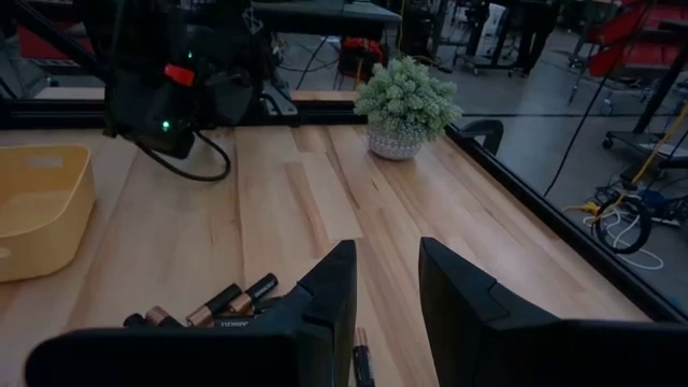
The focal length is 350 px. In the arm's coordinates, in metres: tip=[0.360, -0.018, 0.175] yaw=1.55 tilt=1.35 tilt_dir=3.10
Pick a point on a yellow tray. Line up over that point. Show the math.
Yellow tray: at (46, 175)
Going straight down, the gripper lands: below the picture
Error right in the picture ≈ -0.333 m
Error up in the picture ≈ 0.250 m
Picture right, in the arm's axes = (cos(yaw), sin(yaw)) = (cos(1.55), sin(1.55)) = (0.021, 1.000)
Picture up, in the arm's axes = (-sin(yaw), cos(yaw)) = (-1.000, 0.021)
Move = error right × picture right + error up × picture up = -0.333 × (0.021, 1.000) + 0.250 × (-1.000, 0.021) = (-0.257, -0.328) m
Target = tip + move = (0.360, -0.018) + (-0.257, -0.328) = (0.103, -0.346) m
Length of the move = √((-0.257)² + (-0.328)²) = 0.417 m
Already lined up (within 0.02 m)? 0.417 ≥ 0.02, so no
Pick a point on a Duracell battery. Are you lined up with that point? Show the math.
Duracell battery: at (240, 305)
Going straight down, the gripper lands: below the picture
Error right in the picture ≈ -0.087 m
Error up in the picture ≈ 0.115 m
Picture right, in the arm's axes = (cos(yaw), sin(yaw)) = (cos(1.55), sin(1.55)) = (0.021, 1.000)
Picture up, in the arm's axes = (-sin(yaw), cos(yaw)) = (-1.000, 0.021)
Move = error right × picture right + error up × picture up = -0.087 × (0.021, 1.000) + 0.115 × (-1.000, 0.021) = (-0.117, -0.085) m
Target = tip + move = (0.360, -0.018) + (-0.117, -0.085) = (0.243, -0.103) m
Length of the move = √((-0.117)² + (-0.085)²) = 0.145 m
Lined up (within 0.02 m)? 0.145 ≥ 0.02, so no
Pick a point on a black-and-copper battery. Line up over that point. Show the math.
Black-and-copper battery: at (154, 315)
Going straight down, the gripper lands: below the picture
Error right in the picture ≈ -0.151 m
Error up in the picture ≈ 0.098 m
Picture right, in the arm's axes = (cos(yaw), sin(yaw)) = (cos(1.55), sin(1.55)) = (0.021, 1.000)
Picture up, in the arm's axes = (-sin(yaw), cos(yaw)) = (-1.000, 0.021)
Move = error right × picture right + error up × picture up = -0.151 × (0.021, 1.000) + 0.098 × (-1.000, 0.021) = (-0.101, -0.149) m
Target = tip + move = (0.360, -0.018) + (-0.101, -0.149) = (0.259, -0.167) m
Length of the move = √((-0.101)² + (-0.149)²) = 0.180 m
Already lined up (within 0.02 m)? 0.180 ≥ 0.02, so no
